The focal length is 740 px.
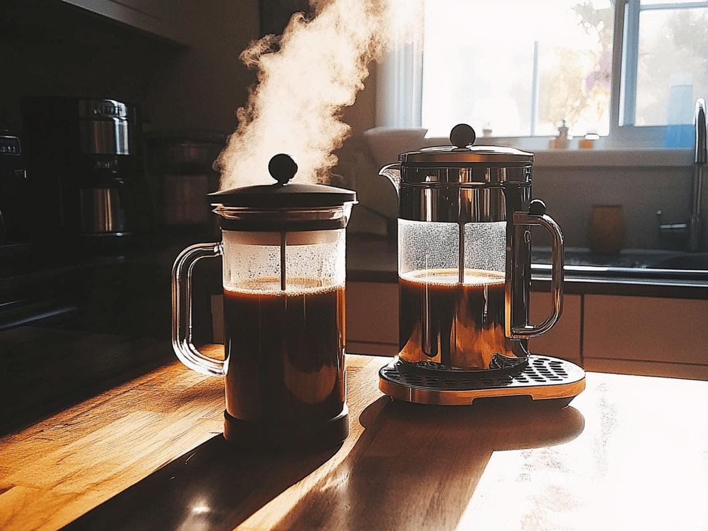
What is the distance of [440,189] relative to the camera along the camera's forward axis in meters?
0.83

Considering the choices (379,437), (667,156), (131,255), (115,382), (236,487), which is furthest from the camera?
(667,156)

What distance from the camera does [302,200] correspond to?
2.18ft

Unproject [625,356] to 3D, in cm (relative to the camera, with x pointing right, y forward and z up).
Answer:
(64, 173, -21)

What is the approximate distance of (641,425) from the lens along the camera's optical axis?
0.75 metres

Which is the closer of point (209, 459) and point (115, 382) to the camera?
point (209, 459)

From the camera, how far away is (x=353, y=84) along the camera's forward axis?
274cm

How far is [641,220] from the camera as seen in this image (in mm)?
2429

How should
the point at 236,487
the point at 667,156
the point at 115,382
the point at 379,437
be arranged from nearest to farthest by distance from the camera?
the point at 236,487
the point at 379,437
the point at 115,382
the point at 667,156

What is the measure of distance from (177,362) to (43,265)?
2.72 feet

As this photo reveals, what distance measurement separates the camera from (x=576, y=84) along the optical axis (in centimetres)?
264

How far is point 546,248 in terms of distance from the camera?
247 cm

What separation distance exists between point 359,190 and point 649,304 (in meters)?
1.29

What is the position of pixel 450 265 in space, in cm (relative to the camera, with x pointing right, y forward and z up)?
(11, 85, 0)

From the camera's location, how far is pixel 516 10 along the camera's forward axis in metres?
2.70

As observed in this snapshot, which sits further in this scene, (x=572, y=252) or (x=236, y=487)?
(x=572, y=252)

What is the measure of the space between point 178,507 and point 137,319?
1.40 metres

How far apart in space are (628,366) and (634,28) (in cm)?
136

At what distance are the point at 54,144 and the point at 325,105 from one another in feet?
2.97

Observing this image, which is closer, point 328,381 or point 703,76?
point 328,381

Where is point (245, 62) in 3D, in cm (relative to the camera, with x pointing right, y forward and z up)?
(-42, 287, 79)

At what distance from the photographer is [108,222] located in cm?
193

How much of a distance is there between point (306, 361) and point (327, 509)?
0.16 metres
